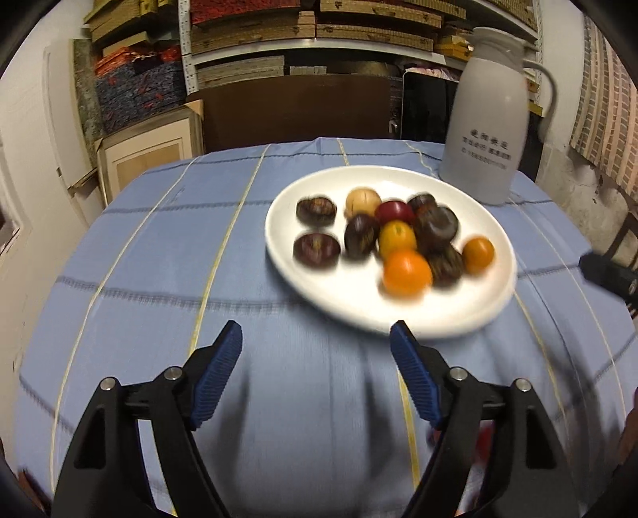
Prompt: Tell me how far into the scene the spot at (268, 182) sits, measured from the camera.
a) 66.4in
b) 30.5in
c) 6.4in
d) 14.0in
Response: d

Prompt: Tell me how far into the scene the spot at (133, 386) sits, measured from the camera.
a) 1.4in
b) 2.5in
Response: b

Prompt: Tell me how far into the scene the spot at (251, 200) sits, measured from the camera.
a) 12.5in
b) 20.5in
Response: a

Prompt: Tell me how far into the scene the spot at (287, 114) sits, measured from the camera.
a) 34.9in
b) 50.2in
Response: a

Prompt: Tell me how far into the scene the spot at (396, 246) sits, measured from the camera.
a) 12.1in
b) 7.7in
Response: b

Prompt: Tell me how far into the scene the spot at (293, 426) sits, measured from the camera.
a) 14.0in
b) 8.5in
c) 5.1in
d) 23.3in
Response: c

